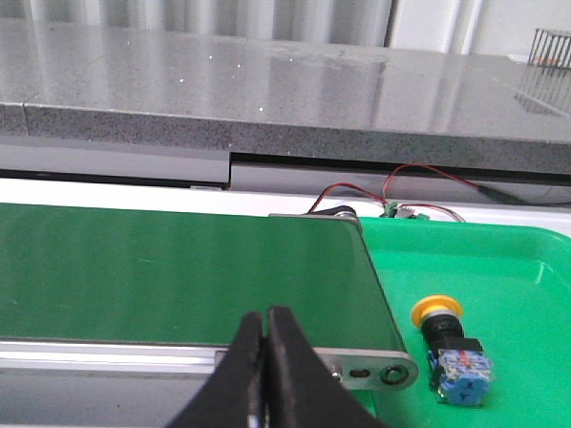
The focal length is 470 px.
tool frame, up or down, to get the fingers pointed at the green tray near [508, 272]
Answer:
Down
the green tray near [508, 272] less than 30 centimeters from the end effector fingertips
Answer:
Nope
